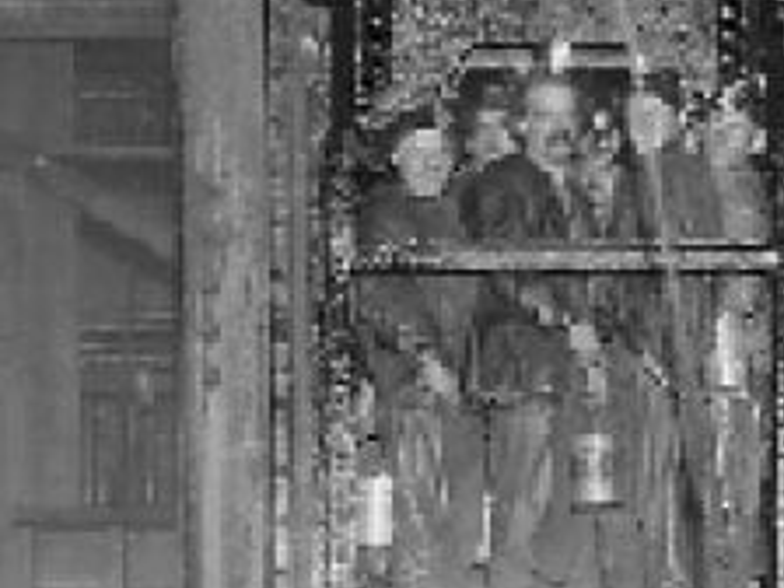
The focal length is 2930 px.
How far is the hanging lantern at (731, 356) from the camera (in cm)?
1050.8
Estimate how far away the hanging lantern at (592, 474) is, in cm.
1032.8
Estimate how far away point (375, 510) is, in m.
10.34
